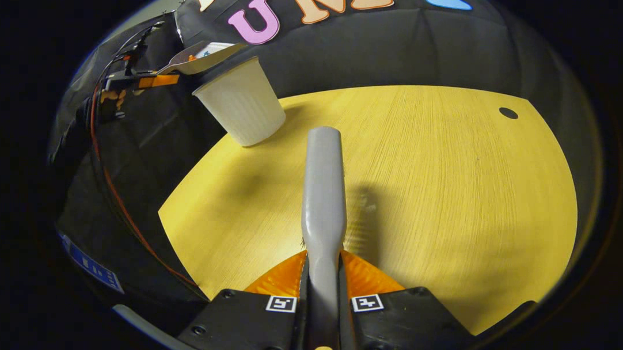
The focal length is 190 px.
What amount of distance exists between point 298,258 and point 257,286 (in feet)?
0.131

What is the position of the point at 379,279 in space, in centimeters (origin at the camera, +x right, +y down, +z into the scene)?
(3.6, 6.5, 8.1)

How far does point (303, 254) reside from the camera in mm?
118

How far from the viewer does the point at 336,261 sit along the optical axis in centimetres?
9.8

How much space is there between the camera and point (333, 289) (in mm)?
83

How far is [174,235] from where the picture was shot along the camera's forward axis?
32.0 cm

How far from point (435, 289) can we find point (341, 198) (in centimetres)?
13.7

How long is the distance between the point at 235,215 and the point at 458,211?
31.4 centimetres

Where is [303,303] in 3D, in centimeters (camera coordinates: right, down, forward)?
(-0.5, 6.7, 6.6)

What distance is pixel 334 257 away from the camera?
0.323 ft

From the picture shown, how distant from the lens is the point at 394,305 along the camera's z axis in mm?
50

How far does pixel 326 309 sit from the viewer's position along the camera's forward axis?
0.242 feet

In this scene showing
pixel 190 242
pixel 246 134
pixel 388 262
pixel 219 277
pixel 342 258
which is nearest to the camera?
pixel 342 258

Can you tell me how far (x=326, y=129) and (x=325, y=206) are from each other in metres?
0.080

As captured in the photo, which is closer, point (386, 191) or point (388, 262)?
point (388, 262)

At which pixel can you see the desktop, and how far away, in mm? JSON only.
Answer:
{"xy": [426, 193], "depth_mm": 181}

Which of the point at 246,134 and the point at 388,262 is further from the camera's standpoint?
the point at 246,134

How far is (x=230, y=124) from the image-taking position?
1.221ft

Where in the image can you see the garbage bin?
[241, 110]
